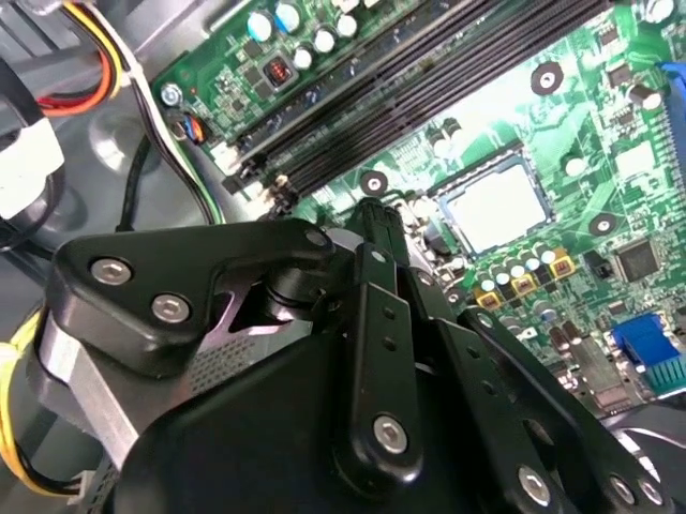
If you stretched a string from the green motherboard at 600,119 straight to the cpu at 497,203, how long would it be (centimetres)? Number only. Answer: 5.0
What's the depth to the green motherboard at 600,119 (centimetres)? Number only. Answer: 16.4
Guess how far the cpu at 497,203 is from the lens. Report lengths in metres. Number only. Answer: 0.177
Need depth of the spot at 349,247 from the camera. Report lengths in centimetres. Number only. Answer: 12.8
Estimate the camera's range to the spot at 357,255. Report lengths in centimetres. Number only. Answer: 11.9
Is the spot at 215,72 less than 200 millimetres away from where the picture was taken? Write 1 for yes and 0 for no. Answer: 1
